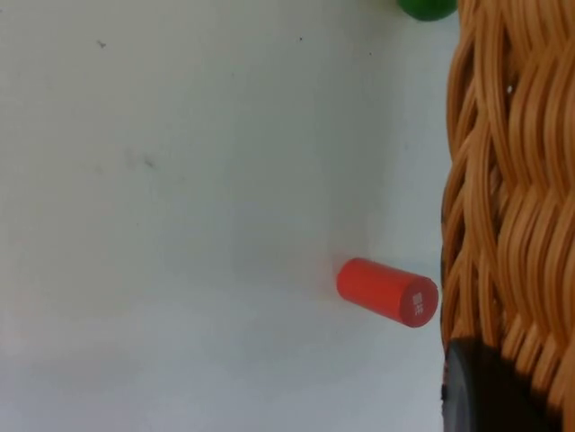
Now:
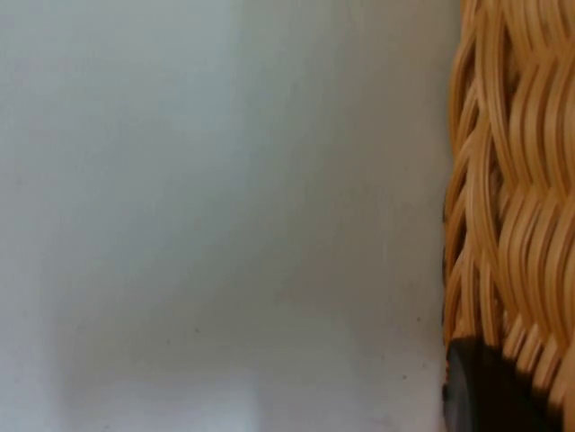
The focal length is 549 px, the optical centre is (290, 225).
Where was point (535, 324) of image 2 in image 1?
moved
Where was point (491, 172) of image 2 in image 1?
moved
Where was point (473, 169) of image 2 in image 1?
moved
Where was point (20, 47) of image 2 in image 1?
out of view
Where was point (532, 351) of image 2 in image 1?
moved
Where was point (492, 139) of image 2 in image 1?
moved
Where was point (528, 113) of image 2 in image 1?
moved
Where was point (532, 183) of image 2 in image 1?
moved
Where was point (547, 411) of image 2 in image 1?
on the gripper
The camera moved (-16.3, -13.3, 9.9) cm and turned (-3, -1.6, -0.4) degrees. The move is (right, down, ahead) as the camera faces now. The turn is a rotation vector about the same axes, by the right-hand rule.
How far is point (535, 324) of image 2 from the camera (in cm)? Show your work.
In image 1: it moved, so can't triangulate
Depth ≈ 9.5 cm
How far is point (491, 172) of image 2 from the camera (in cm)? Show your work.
In image 1: it moved, so can't triangulate
Depth ≈ 10.5 cm
